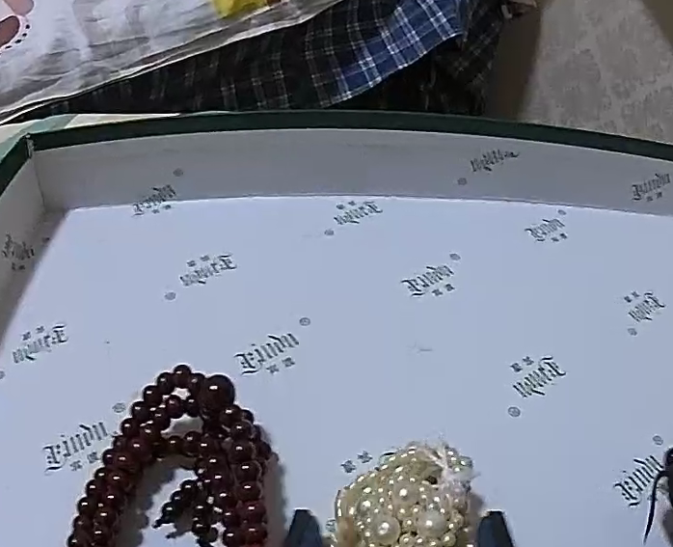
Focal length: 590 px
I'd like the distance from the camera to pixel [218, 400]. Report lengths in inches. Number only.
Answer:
5.2
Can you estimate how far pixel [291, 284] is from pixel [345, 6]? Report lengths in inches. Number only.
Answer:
22.1
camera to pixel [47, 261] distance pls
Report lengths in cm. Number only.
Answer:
19.3
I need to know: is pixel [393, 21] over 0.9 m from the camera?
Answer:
no
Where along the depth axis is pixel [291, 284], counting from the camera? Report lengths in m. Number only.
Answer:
0.185
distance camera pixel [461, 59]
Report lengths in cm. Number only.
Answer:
86.1
